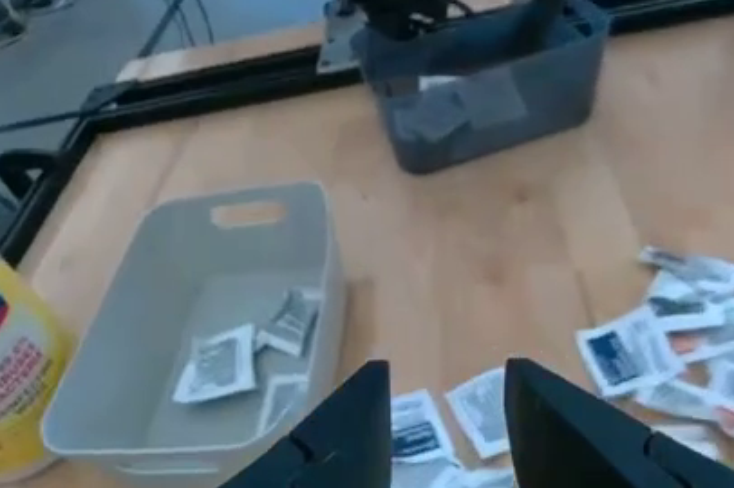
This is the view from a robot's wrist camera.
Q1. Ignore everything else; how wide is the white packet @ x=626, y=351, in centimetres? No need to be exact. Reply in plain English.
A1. Maybe 5 centimeters.

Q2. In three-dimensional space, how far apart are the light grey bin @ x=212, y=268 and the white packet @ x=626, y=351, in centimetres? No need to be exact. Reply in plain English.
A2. Best guess: 30 centimeters.

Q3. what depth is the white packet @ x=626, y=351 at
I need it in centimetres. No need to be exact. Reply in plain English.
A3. I'd estimate 35 centimeters.

